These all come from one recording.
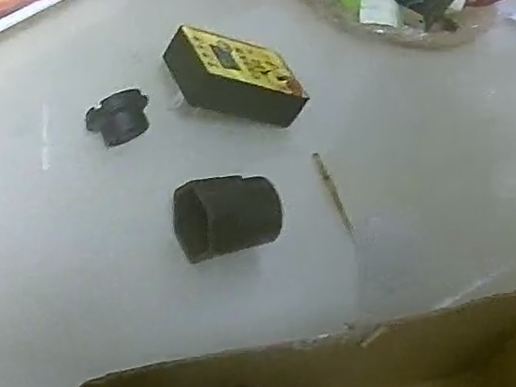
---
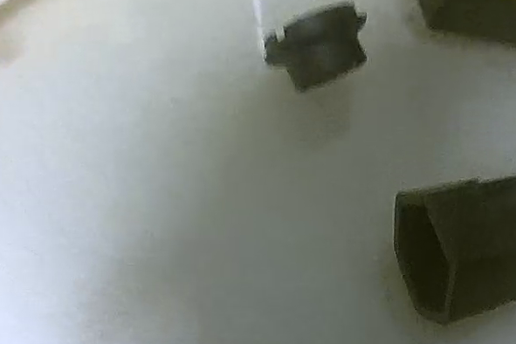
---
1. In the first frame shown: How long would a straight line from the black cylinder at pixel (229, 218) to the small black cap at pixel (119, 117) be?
Around 9.9 centimetres.
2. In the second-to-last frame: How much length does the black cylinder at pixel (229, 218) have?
It's about 5.9 centimetres long.
